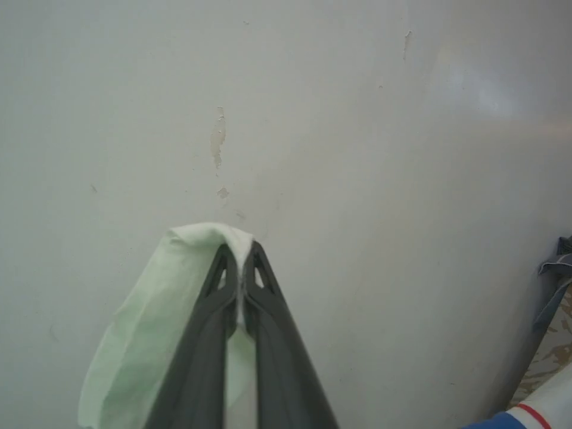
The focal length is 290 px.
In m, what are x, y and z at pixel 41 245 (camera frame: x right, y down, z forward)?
(-0.327, 0.042, 0.358)

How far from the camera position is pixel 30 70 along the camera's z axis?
12.83 inches

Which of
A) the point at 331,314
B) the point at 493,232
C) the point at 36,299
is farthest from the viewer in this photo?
the point at 493,232

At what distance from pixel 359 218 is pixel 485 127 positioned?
0.395m

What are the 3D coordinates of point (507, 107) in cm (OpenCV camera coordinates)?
(51.8, -25.2, 73.4)

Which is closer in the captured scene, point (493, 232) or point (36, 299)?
point (36, 299)

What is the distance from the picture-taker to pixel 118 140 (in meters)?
0.381

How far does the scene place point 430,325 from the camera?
68.0cm

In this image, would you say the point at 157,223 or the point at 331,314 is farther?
the point at 331,314

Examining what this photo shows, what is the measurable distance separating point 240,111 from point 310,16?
206 mm

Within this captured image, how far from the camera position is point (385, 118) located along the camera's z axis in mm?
572

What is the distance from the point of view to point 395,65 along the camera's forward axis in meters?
0.575

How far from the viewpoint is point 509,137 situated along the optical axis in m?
0.746

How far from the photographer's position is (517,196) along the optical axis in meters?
0.793

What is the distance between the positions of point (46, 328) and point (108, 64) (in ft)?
1.235

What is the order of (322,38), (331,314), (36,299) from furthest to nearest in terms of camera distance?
(331,314), (322,38), (36,299)

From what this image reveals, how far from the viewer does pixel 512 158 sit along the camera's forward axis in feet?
2.499

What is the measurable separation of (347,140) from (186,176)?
289mm

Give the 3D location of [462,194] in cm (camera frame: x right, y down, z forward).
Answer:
(37.9, -4.4, 68.2)

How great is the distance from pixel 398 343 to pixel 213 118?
1.884 feet

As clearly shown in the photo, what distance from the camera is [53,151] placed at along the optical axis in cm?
34.9

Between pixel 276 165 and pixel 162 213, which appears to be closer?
pixel 162 213

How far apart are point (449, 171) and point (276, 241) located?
1.365 feet
